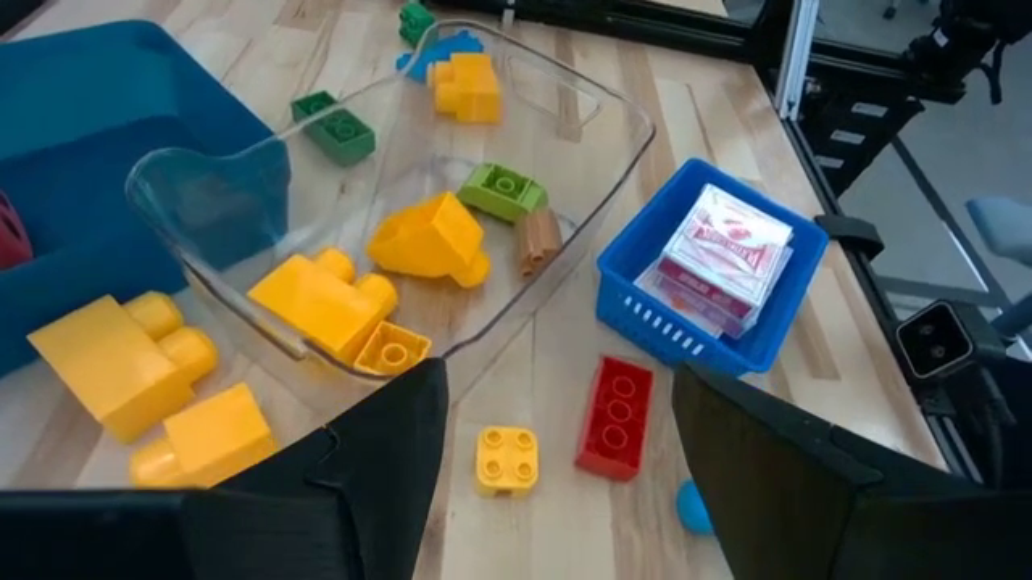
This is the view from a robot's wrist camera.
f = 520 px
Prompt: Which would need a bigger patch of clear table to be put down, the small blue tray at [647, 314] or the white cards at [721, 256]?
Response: The small blue tray

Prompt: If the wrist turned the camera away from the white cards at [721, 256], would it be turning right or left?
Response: Left

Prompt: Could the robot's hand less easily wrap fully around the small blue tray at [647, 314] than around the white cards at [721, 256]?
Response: Yes

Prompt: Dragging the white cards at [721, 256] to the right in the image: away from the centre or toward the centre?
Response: Away from the centre

